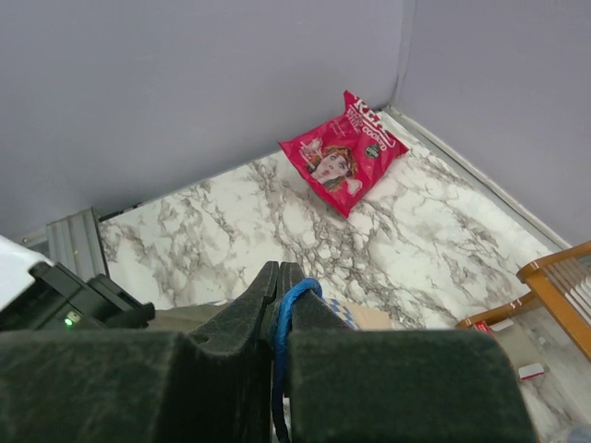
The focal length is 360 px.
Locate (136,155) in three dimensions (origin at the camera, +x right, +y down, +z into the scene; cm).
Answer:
(-31.8, -13.4, 71.3)

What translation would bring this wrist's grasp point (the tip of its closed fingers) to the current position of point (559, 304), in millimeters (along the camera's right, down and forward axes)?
(298, 72, 250)

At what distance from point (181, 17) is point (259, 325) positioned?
25.03 inches

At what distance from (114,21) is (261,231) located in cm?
41.0

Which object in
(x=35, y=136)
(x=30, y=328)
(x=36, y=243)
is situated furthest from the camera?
(x=36, y=243)

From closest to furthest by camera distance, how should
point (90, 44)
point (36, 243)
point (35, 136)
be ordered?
1. point (90, 44)
2. point (35, 136)
3. point (36, 243)

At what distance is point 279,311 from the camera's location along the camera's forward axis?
0.091 metres

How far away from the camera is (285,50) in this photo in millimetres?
702

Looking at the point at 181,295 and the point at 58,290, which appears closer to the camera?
the point at 58,290

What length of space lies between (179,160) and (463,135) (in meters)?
0.601

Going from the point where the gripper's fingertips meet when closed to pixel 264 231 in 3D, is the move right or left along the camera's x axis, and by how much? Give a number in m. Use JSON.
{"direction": "left", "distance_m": 0.055}

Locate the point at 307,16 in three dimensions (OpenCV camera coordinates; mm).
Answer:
(18, -388, 675)

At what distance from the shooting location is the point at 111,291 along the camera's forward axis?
0.886 ft

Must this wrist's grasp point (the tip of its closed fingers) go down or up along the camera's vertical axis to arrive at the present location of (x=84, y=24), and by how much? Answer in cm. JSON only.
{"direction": "up", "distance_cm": 31.1}

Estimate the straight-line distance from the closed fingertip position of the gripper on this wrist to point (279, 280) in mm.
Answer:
31

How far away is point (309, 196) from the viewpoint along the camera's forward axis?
740mm

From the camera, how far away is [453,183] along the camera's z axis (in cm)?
73.9

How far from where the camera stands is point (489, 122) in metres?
0.688

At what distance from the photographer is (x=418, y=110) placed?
2.809 ft

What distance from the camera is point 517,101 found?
0.622 metres

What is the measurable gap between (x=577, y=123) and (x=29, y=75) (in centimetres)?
83.4

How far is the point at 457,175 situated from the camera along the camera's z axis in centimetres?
75.2

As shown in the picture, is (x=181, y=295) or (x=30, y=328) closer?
(x=30, y=328)

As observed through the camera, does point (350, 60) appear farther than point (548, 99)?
Yes

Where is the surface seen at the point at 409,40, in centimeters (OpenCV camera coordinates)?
(24.7, -40.2, 79.1)

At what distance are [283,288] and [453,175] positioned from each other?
732 millimetres

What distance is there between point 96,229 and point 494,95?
80.2 cm
